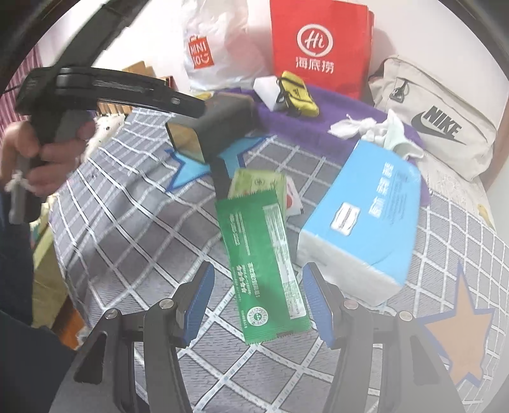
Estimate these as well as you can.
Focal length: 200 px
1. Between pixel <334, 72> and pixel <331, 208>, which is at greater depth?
Pixel <334, 72>
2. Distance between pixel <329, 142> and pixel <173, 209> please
0.22 m
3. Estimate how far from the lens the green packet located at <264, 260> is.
0.16 m
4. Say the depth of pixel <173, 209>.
0.21 m
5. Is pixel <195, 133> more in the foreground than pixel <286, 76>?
Yes
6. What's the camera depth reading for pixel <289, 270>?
0.15 m
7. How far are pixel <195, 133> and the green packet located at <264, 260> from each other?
0.18 m
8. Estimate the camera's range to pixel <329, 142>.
0.24 m
